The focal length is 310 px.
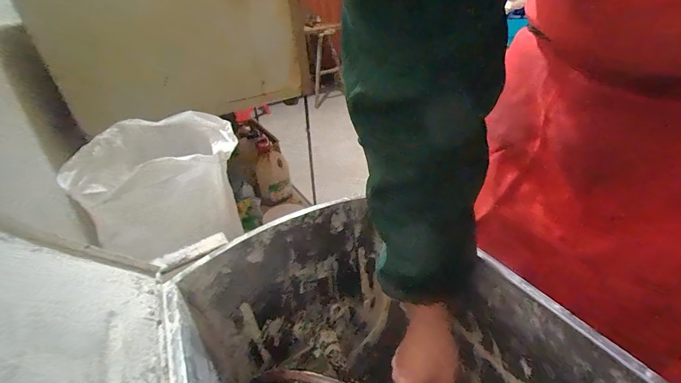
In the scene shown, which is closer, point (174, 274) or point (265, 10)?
point (174, 274)

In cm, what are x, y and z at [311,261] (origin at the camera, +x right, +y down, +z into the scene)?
(-4.3, 10.3, 46.2)

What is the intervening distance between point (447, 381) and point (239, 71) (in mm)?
1001

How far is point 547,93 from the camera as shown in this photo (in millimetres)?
339

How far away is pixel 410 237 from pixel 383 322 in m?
0.30

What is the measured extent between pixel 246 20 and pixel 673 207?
40.32 inches

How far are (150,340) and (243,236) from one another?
140mm

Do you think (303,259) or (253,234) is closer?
(253,234)

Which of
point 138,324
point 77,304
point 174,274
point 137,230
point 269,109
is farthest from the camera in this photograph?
point 269,109

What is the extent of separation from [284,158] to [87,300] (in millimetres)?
1229

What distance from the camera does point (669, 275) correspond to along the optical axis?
0.34 meters

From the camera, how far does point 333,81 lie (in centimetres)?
132.6

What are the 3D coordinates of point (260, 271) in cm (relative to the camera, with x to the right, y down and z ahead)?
(-10.8, 10.9, 42.4)

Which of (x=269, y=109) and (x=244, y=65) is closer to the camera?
(x=244, y=65)

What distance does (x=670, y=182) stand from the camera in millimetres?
306

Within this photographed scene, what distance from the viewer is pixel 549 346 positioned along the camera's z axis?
12.03 inches

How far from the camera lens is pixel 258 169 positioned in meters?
1.35

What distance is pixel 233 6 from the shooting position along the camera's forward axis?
2.906ft

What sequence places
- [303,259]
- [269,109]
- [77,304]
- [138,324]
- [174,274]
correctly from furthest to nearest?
[269,109] > [303,259] > [174,274] > [138,324] > [77,304]

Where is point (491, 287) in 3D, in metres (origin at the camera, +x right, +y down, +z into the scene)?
(0.166, 0.105, 0.345)

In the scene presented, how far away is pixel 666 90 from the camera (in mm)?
281

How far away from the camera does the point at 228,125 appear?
73.3cm

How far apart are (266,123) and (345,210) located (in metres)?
1.06
